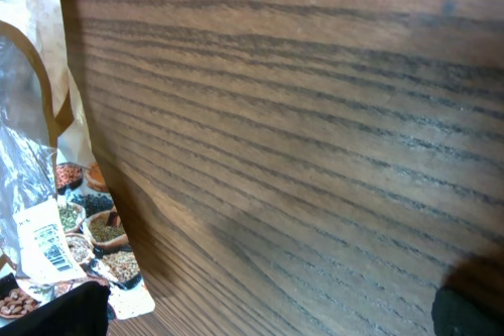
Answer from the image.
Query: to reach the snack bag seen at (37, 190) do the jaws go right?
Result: No
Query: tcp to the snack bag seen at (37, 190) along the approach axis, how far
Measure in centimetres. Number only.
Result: 6.5
